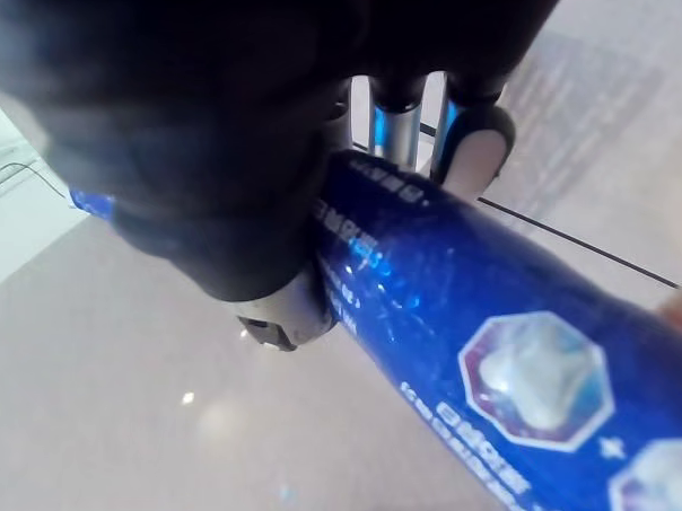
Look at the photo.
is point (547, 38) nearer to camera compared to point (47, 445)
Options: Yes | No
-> Yes
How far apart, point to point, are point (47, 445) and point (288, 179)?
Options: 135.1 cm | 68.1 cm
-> 68.1 cm
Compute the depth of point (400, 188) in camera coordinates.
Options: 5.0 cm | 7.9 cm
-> 7.9 cm
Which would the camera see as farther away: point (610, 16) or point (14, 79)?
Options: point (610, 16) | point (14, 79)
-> point (610, 16)
